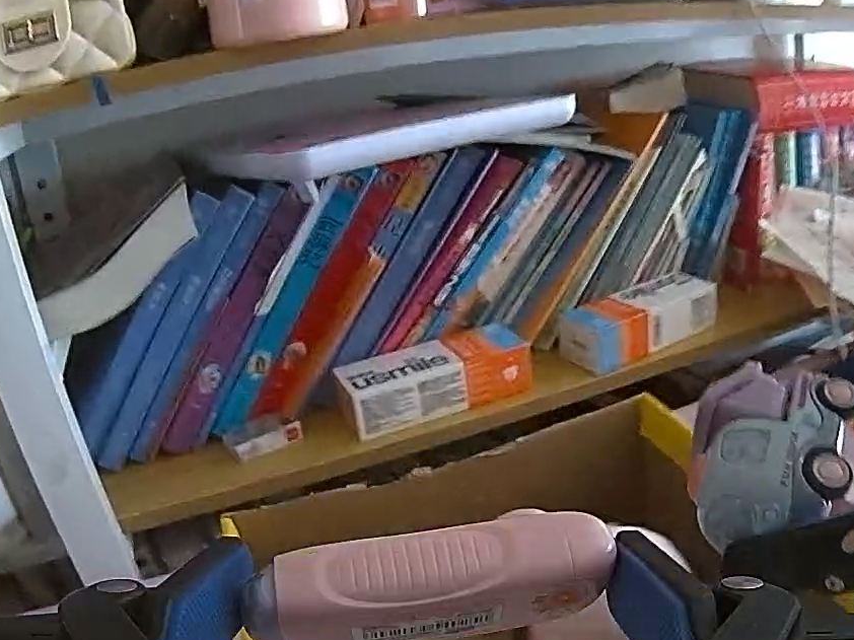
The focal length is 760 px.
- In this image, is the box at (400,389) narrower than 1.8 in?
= nope
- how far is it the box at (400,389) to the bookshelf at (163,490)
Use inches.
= 7.4
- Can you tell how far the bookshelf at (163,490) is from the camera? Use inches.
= 20.5
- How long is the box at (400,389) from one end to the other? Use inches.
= 5.9
